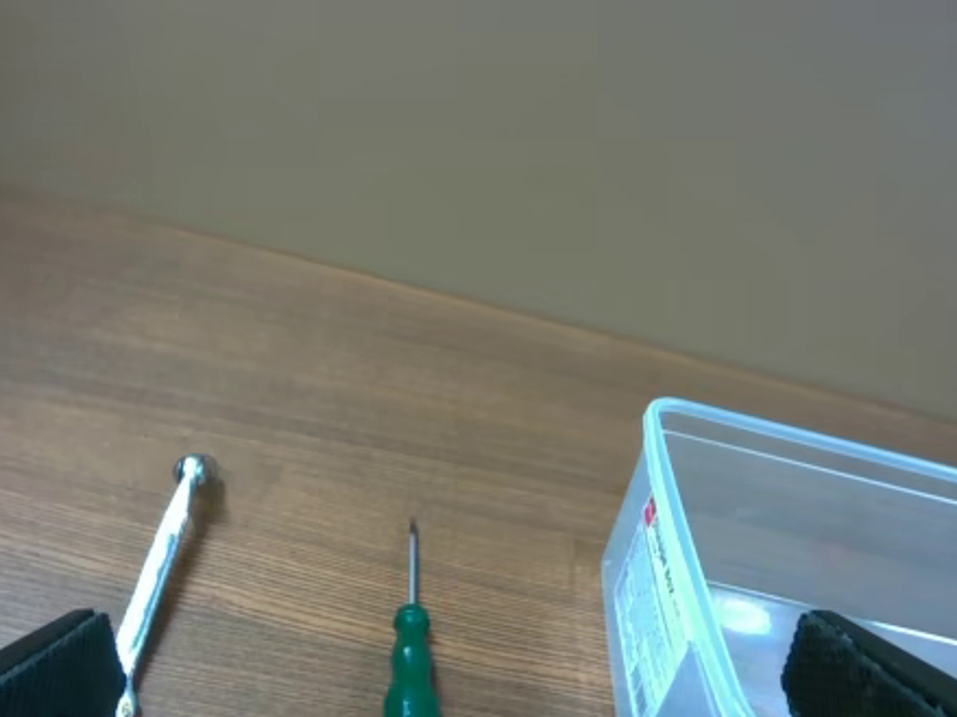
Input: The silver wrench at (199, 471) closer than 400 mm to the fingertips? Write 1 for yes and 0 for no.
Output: 1
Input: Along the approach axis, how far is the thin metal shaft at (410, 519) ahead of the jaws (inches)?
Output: 9.0 in
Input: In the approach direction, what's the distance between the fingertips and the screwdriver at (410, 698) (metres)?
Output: 0.115 m
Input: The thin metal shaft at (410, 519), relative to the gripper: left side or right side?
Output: left
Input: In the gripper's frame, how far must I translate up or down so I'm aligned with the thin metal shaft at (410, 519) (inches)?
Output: 5.8 in down
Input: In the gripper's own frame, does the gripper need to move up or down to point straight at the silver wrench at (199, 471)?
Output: down
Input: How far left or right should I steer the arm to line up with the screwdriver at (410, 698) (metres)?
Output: 0.018 m left
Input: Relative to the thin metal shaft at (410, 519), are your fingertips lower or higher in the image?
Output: lower
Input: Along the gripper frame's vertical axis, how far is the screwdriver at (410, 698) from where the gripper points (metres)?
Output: 0.145 m down
